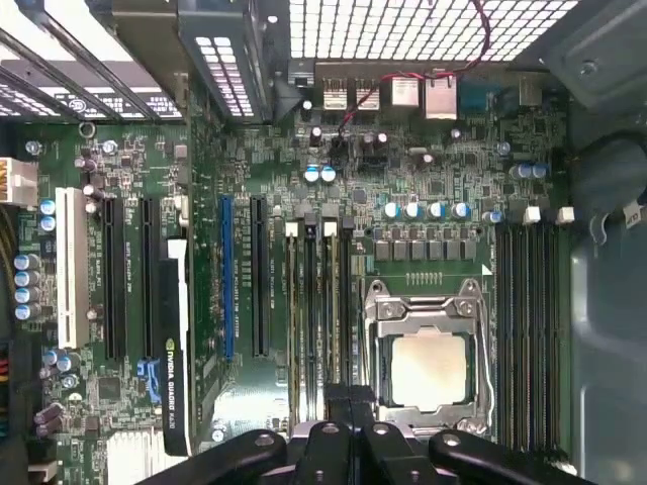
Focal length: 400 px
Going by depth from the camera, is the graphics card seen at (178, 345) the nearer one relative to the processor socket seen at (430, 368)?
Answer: yep
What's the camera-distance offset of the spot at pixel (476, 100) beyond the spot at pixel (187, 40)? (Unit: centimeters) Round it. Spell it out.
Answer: ten centimetres
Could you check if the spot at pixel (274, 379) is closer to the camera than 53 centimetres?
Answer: yep
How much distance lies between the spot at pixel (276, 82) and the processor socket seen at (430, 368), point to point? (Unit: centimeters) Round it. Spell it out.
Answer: eighteen centimetres
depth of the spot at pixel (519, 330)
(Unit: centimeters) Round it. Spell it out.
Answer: twenty-four centimetres
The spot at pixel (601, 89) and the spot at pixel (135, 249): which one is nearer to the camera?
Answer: the spot at pixel (601, 89)
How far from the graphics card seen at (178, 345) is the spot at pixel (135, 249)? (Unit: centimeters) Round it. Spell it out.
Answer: nine centimetres
